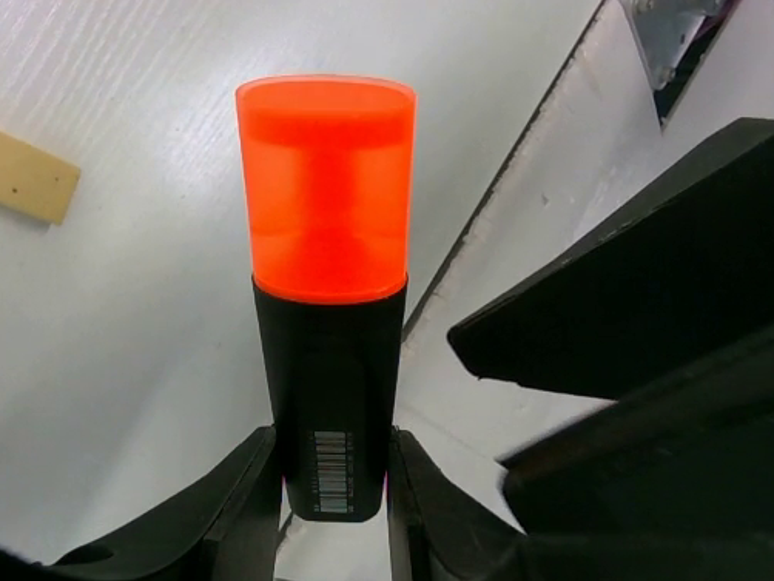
(1) What does the orange highlighter seen at <326, 139> measure across? No need to be exact.
Solution: 3 centimeters.
